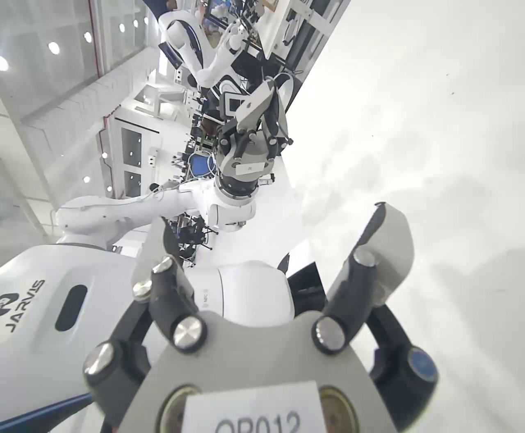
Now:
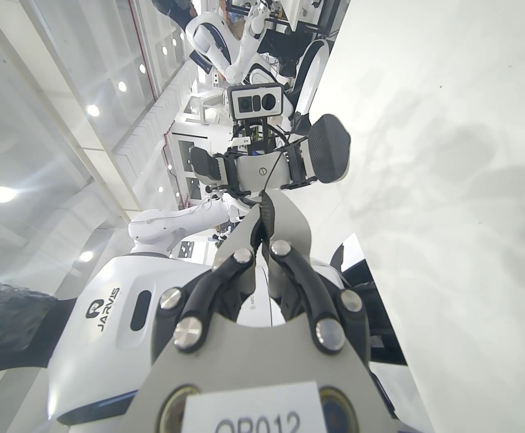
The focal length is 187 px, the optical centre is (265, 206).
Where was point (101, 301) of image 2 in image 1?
[15, 295]
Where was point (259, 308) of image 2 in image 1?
[211, 306]
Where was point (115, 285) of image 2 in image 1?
[37, 276]
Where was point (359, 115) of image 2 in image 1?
[319, 143]
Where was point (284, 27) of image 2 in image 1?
[257, 52]
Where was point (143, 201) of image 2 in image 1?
[58, 190]
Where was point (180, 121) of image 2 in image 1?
[128, 107]
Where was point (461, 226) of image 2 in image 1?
hidden
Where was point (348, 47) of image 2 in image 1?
[315, 89]
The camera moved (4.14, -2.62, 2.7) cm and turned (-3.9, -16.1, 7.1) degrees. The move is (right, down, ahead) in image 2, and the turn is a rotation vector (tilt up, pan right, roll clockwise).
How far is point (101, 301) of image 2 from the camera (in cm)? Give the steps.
Same point in image 1: (15, 295)
Lens distortion: too large to triangulate
Estimated depth ≈ 34.7 cm
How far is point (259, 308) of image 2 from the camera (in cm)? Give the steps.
Same point in image 1: (211, 306)
Lens distortion: small
Corrected for the turn = (211, 306) rotated by (3.9, 16.1, -7.1) degrees = (277, 290)
Parallax in x = 277 − 259 = 18 px
Pixels from centre = 277 − 265 = 12 px
Depth = (focal length × move right − pixels from centre × move ahead) ÷ parallax = (187 × 4.14 − 12 × 2.7) ÷ 18 = (774.18 − 32.4) ÷ 18 = 741.78 ÷ 18 = 41.2 cm
